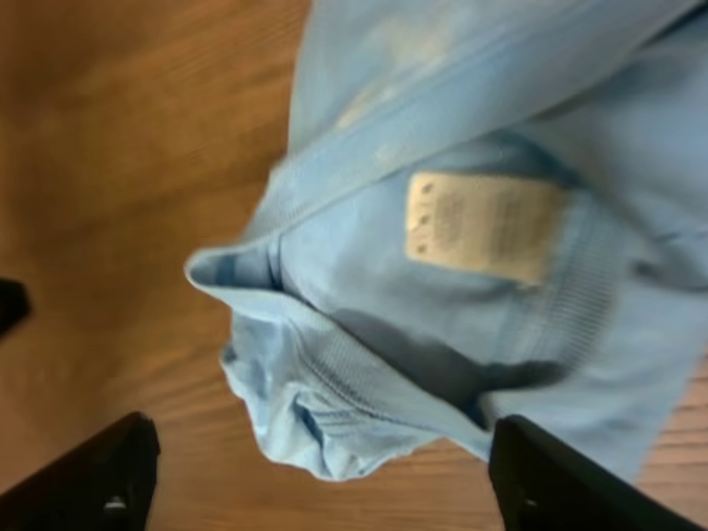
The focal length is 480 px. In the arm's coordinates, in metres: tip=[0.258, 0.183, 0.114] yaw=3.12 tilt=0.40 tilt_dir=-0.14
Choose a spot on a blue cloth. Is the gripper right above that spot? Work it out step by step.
Blue cloth: at (620, 101)
Spot straight below the gripper: (432, 257)
Offset right in the image ~ 0.054 m
Offset up in the image ~ 0.060 m
Image right, in the arm's axes = (cos(yaw), sin(yaw)) = (cos(3.12), sin(3.12)) = (-1.000, 0.022)
Image up, in the arm's axes = (-sin(yaw), cos(yaw)) = (-0.022, -1.000)
Move = offset right * image right + offset up * image up = 0.054 * (-1.000, 0.022) + 0.060 * (-0.022, -1.000) = (-0.055, -0.059) m
New position = tip + move = (0.258, 0.183) + (-0.055, -0.059) = (0.203, 0.124) m
Length of the move = sqrt((-0.055)**2 + (-0.059)**2) = 0.081 m
Lined up (within 0.02 m)? 0.081 >= 0.02, so no
